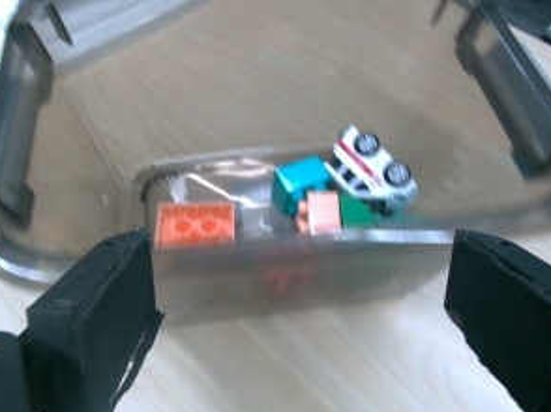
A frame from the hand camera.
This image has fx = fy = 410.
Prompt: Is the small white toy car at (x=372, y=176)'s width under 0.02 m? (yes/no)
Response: no

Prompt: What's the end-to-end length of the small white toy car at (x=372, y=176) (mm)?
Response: about 60 mm

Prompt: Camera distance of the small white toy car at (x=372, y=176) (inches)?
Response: about 10 in

